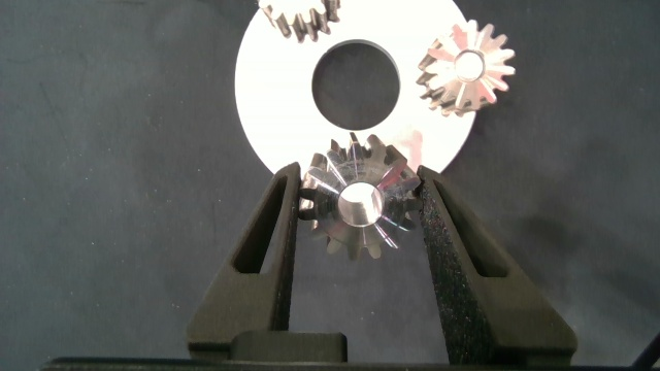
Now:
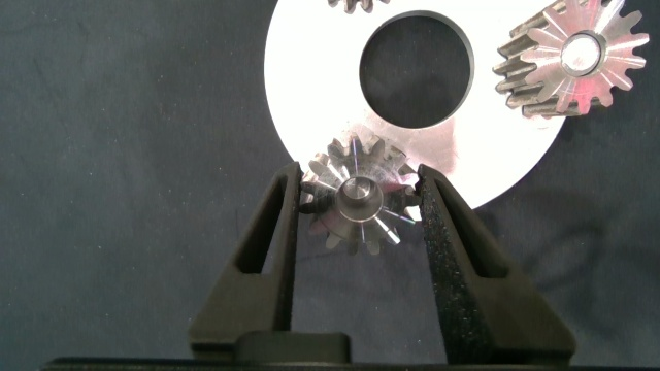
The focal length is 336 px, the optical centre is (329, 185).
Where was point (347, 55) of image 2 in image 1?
[300, 76]
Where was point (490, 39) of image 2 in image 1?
[412, 59]
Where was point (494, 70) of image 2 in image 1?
[416, 81]
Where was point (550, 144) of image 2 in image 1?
[466, 137]
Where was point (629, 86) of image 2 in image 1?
[505, 87]
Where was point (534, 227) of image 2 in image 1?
hidden
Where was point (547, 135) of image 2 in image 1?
[462, 129]
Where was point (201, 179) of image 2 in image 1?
[183, 180]
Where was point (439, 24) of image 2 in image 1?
[372, 48]
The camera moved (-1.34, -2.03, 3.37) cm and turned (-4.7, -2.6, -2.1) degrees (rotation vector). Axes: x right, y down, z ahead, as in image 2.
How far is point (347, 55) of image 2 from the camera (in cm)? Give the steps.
Same point in image 1: (300, 76)
Lens distortion: small
With the camera's turn undone = (300, 76) rotated by (4.7, 2.6, 2.1) degrees = (319, 44)
Parallax in x = 319 - 347 = -28 px
Pixels from centre = 319 - 329 = -10 px
Depth = (focal length · move right - pixels from centre · move ahead) / parallax = (336 · (-1.34) - (-10) · 3.37) / (-28) = (-450.24 - (-33.7)) / (-28) = -416.54 / (-28) = 14.9 cm
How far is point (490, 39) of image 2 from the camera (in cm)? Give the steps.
Same point in image 1: (412, 59)
Lens distortion: small
With the camera's turn undone = (412, 59) rotated by (4.7, 2.6, 2.1) degrees = (437, 28)
Parallax in x = 437 - 490 = -53 px
Pixels from centre = 437 - 329 = 108 px
Depth = (focal length · move right - pixels from centre · move ahead) / parallax = (336 · (-1.34) - 108 · 3.37) / (-53) = (-450.24 - 363.96) / (-53) = -814.2 / (-53) = 15.4 cm
